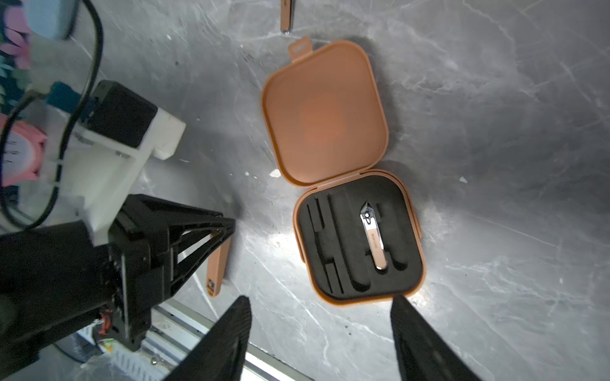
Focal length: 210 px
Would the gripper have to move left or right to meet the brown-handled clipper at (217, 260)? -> left
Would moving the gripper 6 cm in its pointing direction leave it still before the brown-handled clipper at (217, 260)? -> yes
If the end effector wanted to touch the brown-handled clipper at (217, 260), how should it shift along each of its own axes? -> left by 10.5 cm, down by 8.7 cm and forward by 11.6 cm
